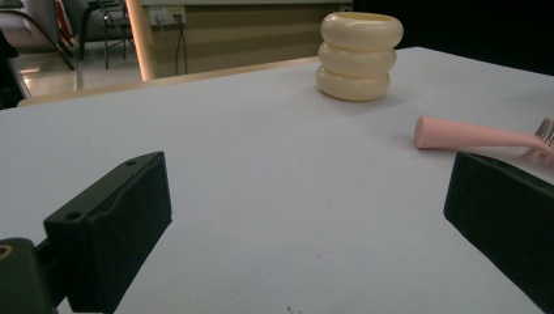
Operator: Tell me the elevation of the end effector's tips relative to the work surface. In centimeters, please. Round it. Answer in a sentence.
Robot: The drop is 8 centimetres.
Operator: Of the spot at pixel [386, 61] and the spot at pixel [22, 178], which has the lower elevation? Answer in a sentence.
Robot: The spot at pixel [22, 178] is lower.
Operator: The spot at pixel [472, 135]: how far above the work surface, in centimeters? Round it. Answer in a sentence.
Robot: It's 2 centimetres up.
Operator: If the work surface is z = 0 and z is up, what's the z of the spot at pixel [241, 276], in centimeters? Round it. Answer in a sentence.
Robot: It's 0 centimetres up.
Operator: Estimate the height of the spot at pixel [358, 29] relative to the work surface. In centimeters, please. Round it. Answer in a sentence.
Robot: It's 9 centimetres up.
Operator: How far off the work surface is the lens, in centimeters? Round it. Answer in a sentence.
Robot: The camera is at 15 centimetres.
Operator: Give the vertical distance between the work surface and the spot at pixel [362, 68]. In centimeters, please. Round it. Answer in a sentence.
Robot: Its height is 5 centimetres.
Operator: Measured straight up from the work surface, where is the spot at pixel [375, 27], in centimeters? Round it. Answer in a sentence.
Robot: It's 9 centimetres up.
